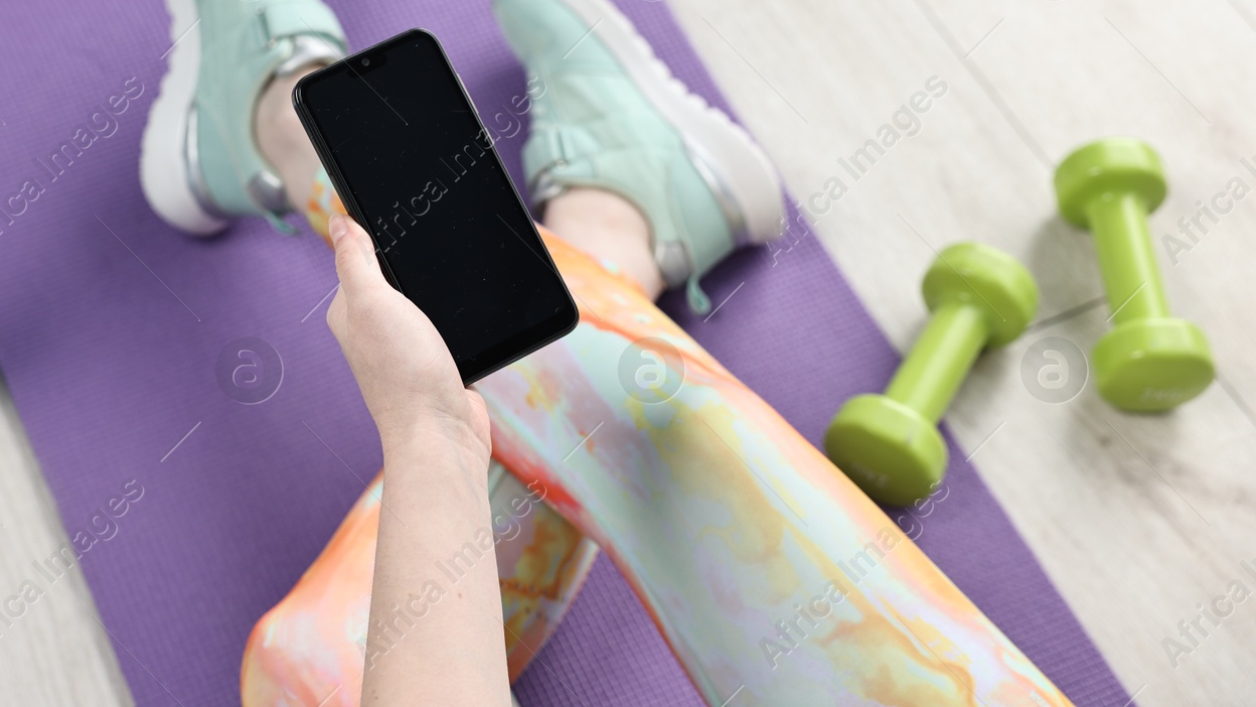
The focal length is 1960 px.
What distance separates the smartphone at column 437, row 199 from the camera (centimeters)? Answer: 92.2 cm.
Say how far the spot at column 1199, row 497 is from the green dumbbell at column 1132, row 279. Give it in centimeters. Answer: 13.7 cm.
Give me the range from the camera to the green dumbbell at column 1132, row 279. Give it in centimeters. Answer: 115.6 cm.
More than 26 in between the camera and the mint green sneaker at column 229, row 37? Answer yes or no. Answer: Yes.
